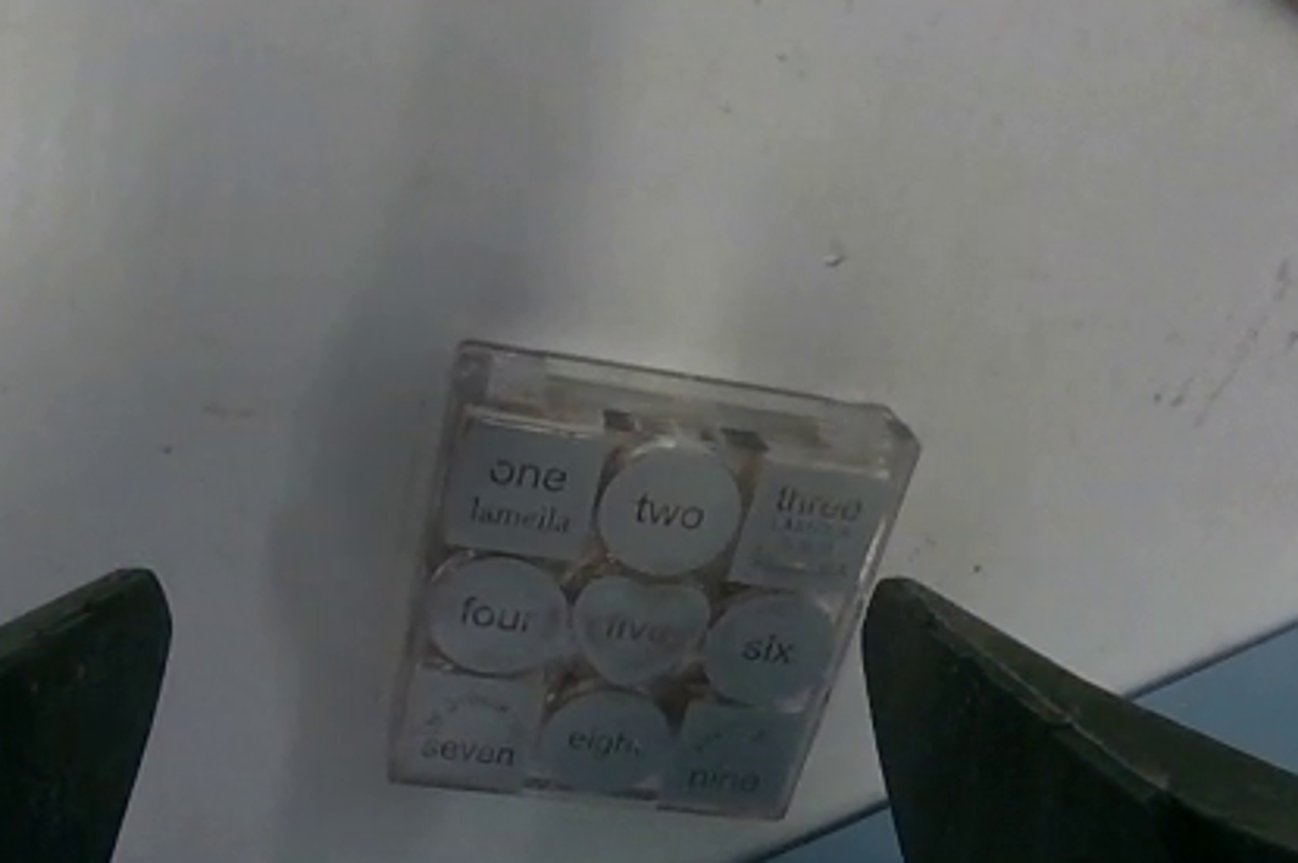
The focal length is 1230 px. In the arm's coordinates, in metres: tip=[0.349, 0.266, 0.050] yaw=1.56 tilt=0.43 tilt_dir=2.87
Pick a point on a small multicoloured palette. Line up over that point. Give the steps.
Small multicoloured palette: at (649, 542)
Spot straight below the gripper: (495, 509)
Gap right in the picture ~ 0.021 m
Gap up in the picture ~ -0.006 m
Picture right, in the arm's axes = (cos(yaw), sin(yaw)) = (cos(1.56), sin(1.56)) = (0.011, 1.000)
Picture up, in the arm's axes = (-sin(yaw), cos(yaw)) = (-1.000, 0.011)
Move = gap right * picture right + gap up * picture up = 0.021 * (0.011, 1.000) + (-0.006) * (-1.000, 0.011) = (0.006, 0.021) m
Target = tip + move = (0.349, 0.266) + (0.006, 0.021) = (0.355, 0.287) m
Length of the move = sqrt(0.006**2 + 0.021**2) = 0.022 m
Already lined up (within 0.02 m)? 0.022 >= 0.02, so no
